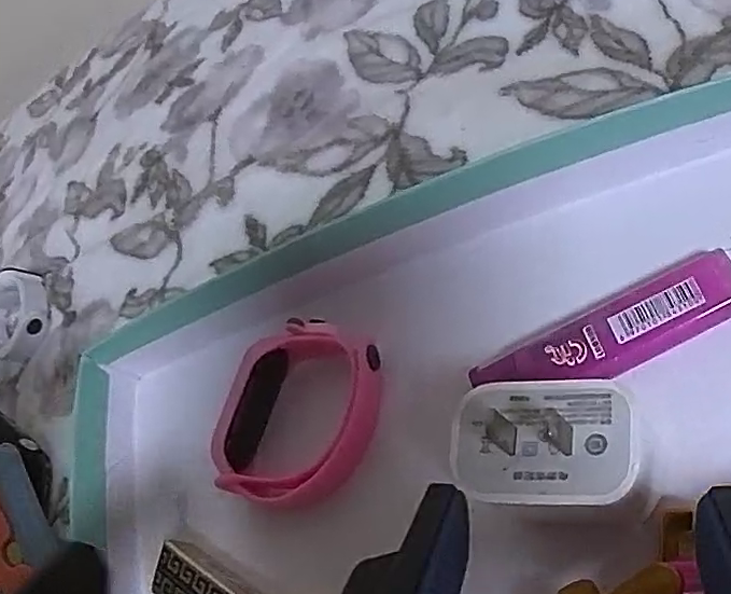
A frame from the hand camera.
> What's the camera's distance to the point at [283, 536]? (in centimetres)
Depth: 21.0 cm.
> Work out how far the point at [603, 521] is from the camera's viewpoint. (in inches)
6.3 in from the camera.
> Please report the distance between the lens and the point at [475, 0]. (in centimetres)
27.5 cm or so.
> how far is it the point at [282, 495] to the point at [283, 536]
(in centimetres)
It's about 2.1 cm.
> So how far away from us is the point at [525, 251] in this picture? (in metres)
0.205 m.
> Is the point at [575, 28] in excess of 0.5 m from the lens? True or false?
false
